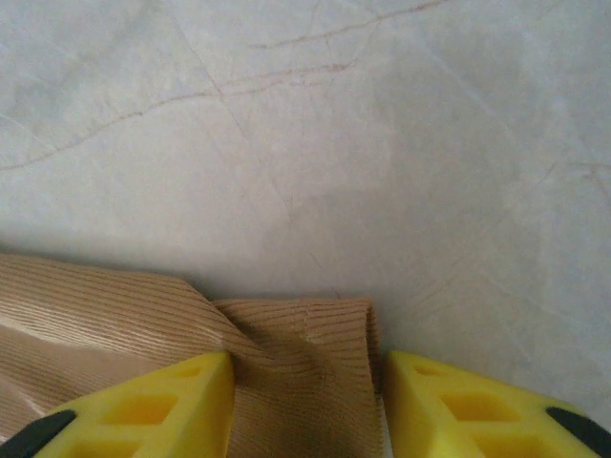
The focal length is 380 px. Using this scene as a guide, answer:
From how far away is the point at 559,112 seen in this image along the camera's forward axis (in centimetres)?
6.7

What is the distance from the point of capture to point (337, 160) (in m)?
0.081

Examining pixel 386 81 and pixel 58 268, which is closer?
pixel 386 81

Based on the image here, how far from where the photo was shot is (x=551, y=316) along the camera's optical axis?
0.078m

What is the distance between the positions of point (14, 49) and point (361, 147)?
0.311ft

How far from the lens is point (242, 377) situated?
0.094 meters

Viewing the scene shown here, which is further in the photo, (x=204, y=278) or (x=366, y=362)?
(x=204, y=278)

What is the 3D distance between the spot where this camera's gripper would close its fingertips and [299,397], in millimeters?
7

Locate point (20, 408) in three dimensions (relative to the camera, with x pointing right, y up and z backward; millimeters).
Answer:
(-97, -62, -128)

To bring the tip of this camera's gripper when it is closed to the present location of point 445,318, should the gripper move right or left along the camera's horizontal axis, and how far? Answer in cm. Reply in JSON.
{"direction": "right", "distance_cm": 3.1}

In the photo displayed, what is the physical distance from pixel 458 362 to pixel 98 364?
0.328ft

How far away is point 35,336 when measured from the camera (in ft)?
0.374

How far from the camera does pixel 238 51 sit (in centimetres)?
8.1

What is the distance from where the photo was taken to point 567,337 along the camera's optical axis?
7.8 cm

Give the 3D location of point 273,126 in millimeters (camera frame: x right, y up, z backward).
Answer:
(-6, 23, -83)

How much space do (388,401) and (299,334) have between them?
2.5cm

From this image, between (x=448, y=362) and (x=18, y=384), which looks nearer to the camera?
(x=448, y=362)

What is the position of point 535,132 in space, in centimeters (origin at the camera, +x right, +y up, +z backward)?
(4.3, 1.8, -6.9)

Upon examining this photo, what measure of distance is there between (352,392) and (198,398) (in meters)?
0.036

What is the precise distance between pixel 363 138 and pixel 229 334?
0.179 ft

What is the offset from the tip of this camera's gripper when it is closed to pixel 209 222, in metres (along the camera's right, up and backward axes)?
(-0.025, 0.037, -0.003)

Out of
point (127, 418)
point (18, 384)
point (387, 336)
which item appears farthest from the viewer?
point (18, 384)

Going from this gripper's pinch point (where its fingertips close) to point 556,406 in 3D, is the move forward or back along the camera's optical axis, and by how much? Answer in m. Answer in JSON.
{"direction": "back", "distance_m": 0.030}

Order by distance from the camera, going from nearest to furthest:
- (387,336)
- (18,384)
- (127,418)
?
(127,418), (387,336), (18,384)

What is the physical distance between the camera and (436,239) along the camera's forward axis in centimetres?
8.0

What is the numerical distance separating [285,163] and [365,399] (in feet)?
0.184

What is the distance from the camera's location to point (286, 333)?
0.285 ft
